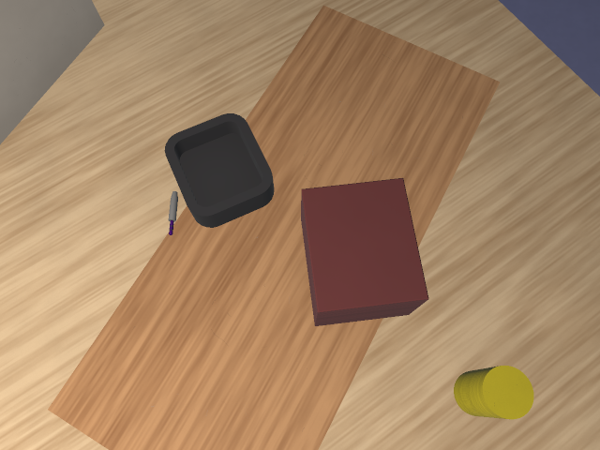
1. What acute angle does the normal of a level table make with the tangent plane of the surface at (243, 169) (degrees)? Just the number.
90
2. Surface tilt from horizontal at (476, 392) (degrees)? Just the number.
90
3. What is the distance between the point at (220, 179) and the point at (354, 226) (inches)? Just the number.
6
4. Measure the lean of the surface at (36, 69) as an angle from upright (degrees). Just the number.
0
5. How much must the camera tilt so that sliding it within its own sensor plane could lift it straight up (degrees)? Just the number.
70
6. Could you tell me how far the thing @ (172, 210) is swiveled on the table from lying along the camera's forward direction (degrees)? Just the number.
0
